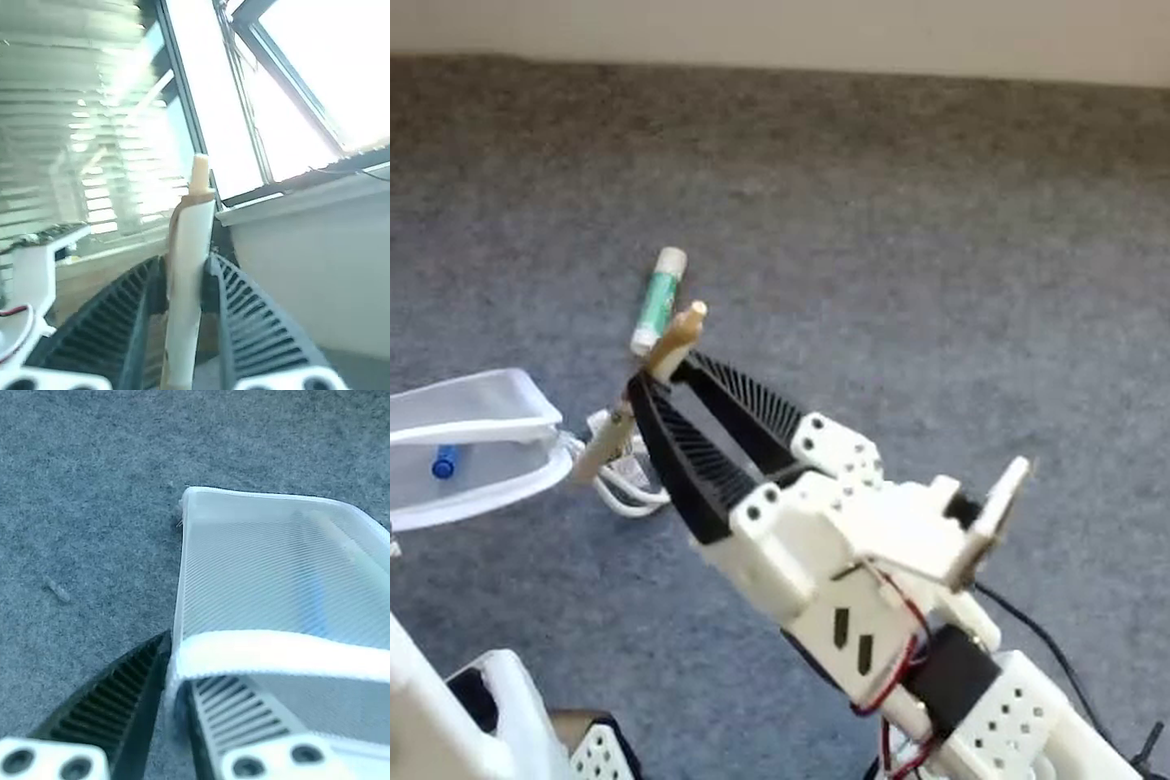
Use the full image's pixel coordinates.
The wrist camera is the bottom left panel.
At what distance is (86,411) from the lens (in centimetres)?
32.0

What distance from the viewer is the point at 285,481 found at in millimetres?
287

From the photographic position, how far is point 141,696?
0.103 metres

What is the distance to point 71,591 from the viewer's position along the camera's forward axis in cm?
29.2

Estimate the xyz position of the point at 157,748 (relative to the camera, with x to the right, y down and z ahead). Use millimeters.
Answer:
(-26, 116, 260)

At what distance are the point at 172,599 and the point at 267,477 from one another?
120mm

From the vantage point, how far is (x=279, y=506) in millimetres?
245

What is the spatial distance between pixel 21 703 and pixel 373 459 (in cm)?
32.5

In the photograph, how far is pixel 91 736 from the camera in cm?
8.7

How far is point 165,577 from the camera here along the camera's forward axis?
0.285 metres

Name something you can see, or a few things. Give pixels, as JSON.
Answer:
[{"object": "pouch", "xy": [289, 577]}]

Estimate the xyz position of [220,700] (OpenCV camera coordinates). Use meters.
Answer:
(0.007, 0.031, 0.101)

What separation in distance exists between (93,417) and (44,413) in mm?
46

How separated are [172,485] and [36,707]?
0.203 metres

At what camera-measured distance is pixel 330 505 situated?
27.5 centimetres
